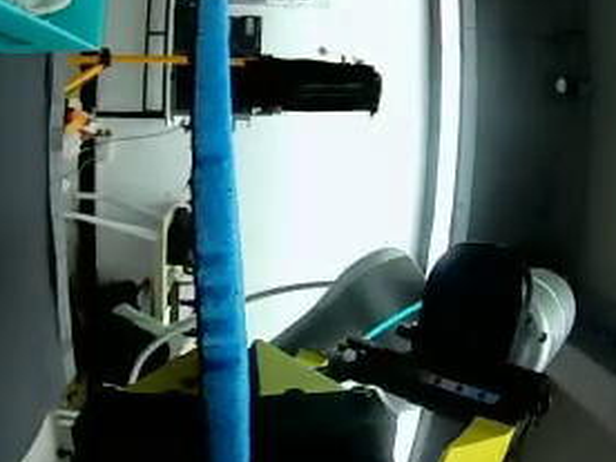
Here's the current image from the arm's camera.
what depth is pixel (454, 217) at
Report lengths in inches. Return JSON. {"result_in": 121.1}
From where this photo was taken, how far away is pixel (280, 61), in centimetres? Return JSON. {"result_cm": 220.0}
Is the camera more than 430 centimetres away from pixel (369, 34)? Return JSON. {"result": false}
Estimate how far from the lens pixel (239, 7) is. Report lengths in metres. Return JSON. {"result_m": 2.637}
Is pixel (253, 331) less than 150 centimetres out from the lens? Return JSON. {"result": false}
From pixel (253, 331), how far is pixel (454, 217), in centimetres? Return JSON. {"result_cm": 163.0}
